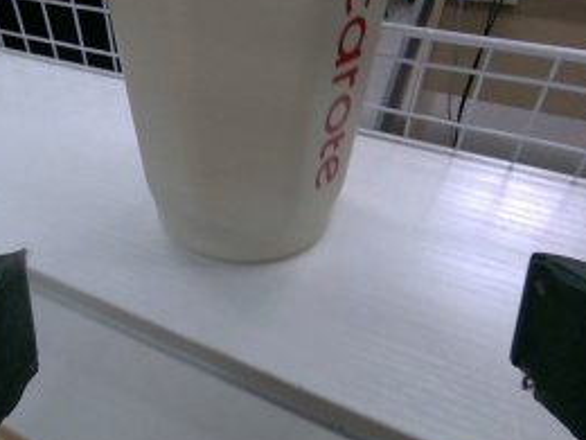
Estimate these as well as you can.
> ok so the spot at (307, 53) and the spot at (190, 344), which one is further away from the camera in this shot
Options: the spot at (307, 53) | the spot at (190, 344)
the spot at (190, 344)
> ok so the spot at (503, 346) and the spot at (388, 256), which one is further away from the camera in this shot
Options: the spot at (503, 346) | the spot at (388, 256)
the spot at (388, 256)
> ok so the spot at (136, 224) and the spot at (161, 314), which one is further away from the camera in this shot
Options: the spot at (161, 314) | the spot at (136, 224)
the spot at (136, 224)
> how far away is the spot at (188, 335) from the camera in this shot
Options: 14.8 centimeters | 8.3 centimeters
14.8 centimeters
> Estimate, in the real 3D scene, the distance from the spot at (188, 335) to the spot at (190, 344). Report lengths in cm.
0.3 centimeters
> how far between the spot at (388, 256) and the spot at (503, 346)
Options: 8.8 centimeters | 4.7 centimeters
4.7 centimeters
